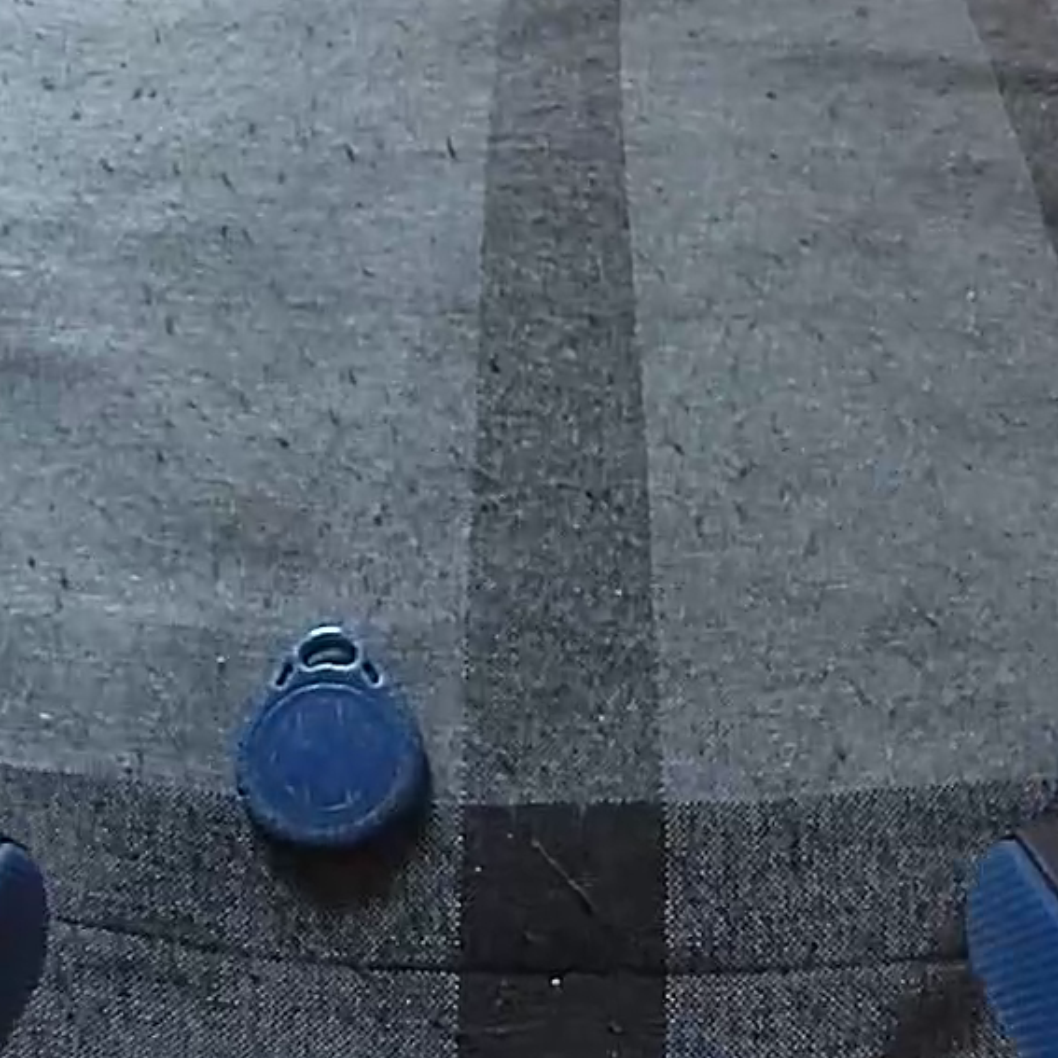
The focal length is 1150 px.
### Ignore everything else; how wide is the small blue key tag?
27 mm

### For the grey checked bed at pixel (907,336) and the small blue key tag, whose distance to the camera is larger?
the grey checked bed

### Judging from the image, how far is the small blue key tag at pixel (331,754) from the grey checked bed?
123 mm

